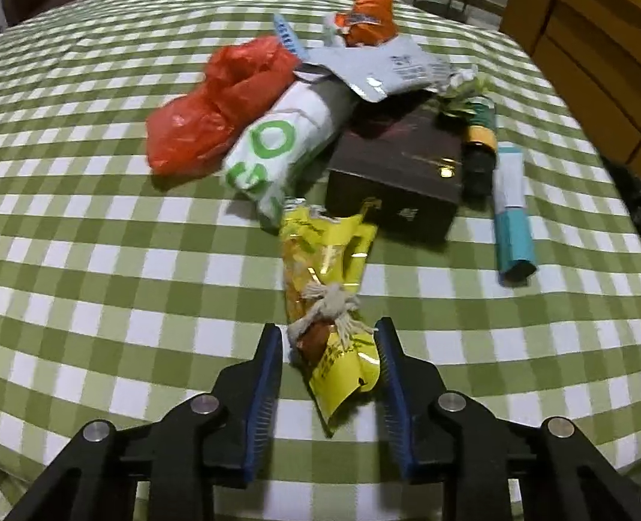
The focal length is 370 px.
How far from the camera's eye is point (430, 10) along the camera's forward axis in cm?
145.0

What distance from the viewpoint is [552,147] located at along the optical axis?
0.199 meters

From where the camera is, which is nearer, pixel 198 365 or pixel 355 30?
pixel 198 365

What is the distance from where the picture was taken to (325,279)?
12.1 centimetres

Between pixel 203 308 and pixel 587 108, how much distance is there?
1461 mm

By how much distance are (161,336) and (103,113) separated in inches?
6.33

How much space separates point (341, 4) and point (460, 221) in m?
0.317

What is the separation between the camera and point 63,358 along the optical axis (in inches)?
4.54

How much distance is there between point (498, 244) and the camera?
149 millimetres

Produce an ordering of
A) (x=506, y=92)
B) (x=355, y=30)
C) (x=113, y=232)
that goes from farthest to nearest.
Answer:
(x=506, y=92) → (x=355, y=30) → (x=113, y=232)

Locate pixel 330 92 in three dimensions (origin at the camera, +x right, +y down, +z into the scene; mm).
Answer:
(5, -78, 160)

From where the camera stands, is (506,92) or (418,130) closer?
(418,130)

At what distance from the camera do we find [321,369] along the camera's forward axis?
0.357ft

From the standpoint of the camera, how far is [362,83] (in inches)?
5.64

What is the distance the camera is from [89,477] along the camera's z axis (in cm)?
5.3

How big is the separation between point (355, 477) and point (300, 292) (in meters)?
0.064

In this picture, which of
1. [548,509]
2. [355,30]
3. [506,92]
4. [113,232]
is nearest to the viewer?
[548,509]

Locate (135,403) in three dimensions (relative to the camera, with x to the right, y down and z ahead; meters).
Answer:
(-0.065, 0.051, 0.111)

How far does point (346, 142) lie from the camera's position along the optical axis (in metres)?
0.149

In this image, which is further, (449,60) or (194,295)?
(449,60)

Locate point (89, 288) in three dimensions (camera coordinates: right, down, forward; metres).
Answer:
(-0.097, 0.013, 0.132)

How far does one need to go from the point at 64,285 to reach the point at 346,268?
12.1 cm

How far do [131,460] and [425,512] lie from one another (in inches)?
3.57
